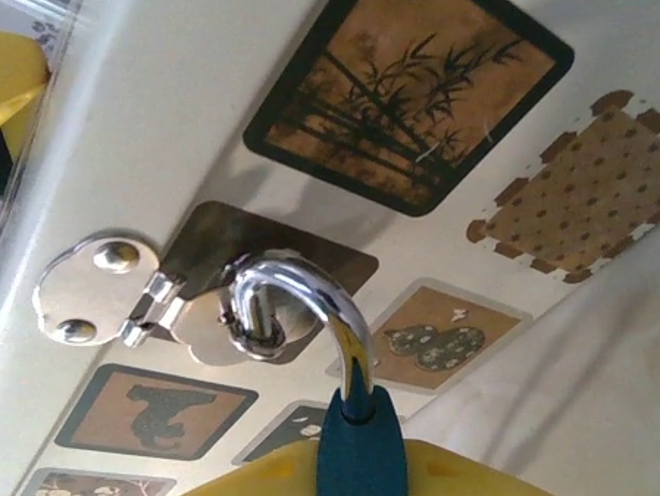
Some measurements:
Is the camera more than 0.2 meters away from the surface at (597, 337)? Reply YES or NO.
NO
